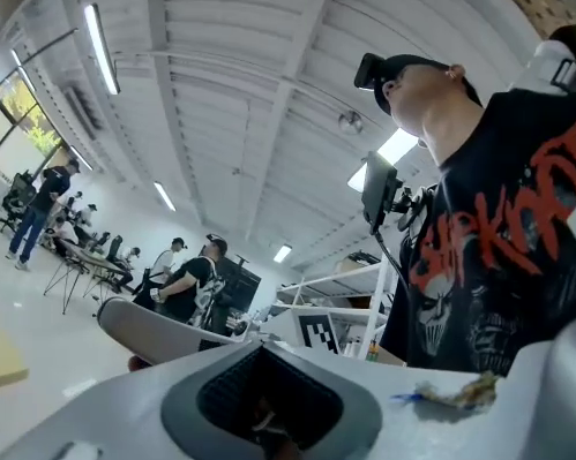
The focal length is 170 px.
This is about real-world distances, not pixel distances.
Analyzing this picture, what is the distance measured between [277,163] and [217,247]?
138.8 cm

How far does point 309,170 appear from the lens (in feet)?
7.499

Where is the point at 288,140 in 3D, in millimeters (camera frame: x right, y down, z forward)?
(7, -1081, 2013)

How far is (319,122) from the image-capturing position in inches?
67.20

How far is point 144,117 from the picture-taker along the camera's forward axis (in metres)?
2.085

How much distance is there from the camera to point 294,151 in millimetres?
2116

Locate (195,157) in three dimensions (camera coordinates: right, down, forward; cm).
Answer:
(-151.9, -126.0, 265.3)

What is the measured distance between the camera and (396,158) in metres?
1.231

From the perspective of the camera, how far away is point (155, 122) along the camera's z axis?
7.093 feet

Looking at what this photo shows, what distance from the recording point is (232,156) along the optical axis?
2.440 metres

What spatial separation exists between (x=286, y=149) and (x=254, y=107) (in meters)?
0.621

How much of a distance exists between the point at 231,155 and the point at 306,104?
131.9 centimetres

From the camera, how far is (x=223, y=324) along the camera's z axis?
2066mm

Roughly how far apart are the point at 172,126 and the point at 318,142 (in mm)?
1973

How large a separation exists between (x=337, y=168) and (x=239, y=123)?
131.0 centimetres

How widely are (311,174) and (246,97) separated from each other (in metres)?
1.218

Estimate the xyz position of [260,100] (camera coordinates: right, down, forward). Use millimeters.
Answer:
(-272, -1376, 1651)

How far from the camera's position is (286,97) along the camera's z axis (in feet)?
4.525
